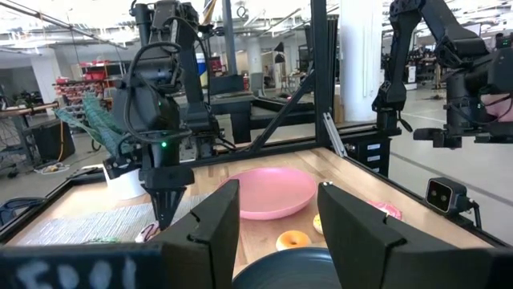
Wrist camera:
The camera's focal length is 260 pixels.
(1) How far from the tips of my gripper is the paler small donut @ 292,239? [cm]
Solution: That's about 28.2 cm.
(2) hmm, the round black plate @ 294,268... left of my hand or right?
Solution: Right, I think.
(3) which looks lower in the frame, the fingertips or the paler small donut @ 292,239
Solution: The paler small donut @ 292,239 is lower in the frame.
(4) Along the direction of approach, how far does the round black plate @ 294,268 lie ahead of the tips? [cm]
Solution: Approx. 13.8 cm.
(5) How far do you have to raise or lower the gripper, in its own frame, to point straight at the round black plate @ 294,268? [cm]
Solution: It's 18.0 cm down.
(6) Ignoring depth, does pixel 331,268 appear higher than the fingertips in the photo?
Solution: No.
